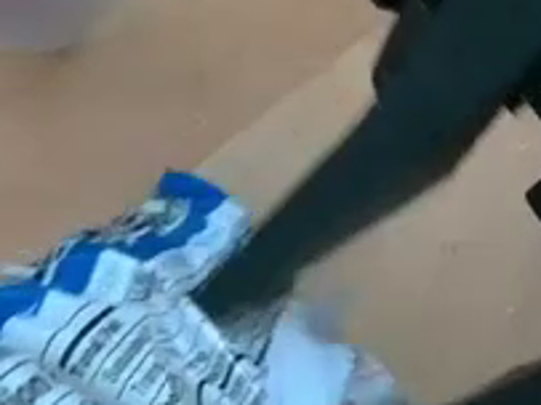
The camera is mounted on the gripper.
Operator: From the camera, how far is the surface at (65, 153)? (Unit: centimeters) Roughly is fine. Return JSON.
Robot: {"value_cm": 22}
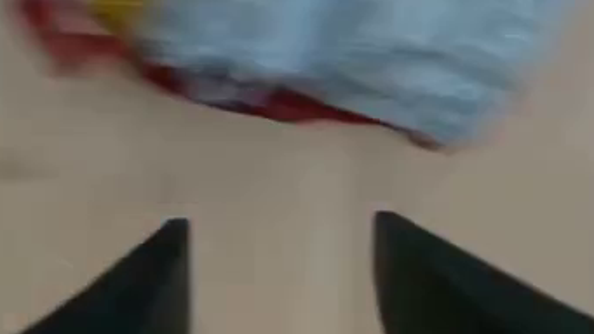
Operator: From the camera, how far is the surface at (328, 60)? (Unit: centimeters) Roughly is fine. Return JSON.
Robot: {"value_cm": 14}
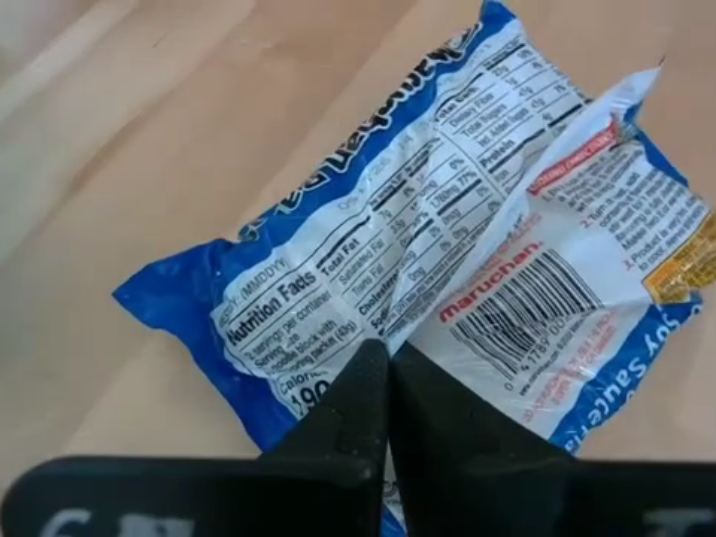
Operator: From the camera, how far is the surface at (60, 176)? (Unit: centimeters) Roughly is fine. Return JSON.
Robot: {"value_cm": 14}
